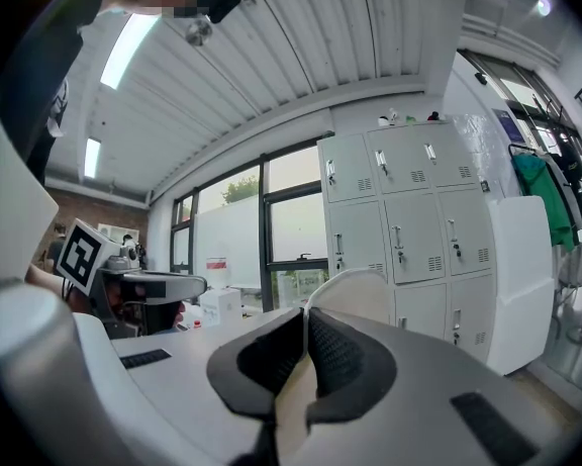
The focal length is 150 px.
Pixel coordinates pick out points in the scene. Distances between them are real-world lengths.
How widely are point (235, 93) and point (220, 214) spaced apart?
5.740 feet

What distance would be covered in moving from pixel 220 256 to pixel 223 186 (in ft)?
5.250

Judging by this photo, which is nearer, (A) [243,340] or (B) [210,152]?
(A) [243,340]

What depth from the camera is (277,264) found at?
1790mm

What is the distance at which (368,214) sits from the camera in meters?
0.726

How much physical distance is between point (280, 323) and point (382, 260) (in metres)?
0.741

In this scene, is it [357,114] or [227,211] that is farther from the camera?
[227,211]

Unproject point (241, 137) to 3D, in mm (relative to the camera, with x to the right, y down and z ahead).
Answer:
(-702, -1312, 1895)

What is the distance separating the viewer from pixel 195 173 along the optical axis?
8.135 ft

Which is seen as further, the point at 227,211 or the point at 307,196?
the point at 227,211

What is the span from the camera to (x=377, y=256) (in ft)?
2.236

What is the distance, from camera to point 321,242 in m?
1.608

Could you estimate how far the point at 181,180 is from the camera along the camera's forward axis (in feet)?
8.925

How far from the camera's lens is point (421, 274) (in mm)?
571

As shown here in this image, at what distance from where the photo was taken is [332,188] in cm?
83.1

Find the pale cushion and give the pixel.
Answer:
[360, 289]

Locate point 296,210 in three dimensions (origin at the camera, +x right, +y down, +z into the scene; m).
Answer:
(0.064, -0.261, 1.783)

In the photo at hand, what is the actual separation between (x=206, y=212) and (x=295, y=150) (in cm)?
189.0
